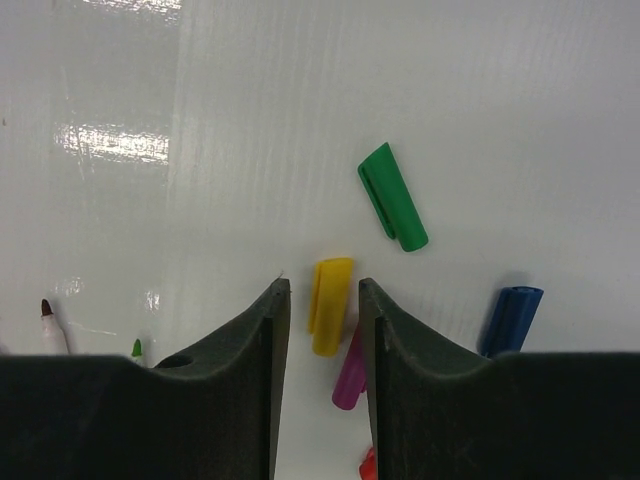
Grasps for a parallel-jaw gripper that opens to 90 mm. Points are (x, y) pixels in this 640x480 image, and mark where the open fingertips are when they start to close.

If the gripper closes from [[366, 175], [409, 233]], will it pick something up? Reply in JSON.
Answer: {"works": false, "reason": "too_narrow"}

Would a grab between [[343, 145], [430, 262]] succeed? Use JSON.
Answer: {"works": true}

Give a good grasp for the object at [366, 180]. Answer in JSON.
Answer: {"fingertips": [[349, 134], [421, 268]]}

